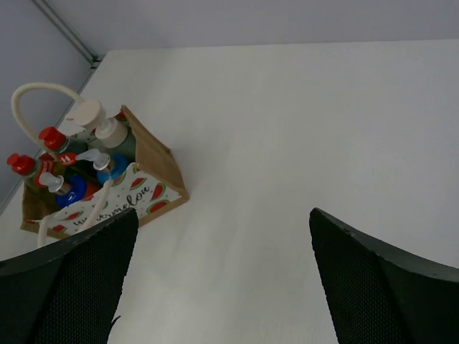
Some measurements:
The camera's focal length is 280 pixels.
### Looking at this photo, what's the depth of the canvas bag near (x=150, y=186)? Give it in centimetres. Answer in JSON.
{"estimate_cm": 46.8}

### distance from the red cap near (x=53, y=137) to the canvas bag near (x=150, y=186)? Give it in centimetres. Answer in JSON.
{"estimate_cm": 16.3}

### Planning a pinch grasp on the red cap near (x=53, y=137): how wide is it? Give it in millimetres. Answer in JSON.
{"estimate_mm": 35}

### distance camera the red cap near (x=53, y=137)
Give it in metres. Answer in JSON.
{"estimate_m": 0.423}

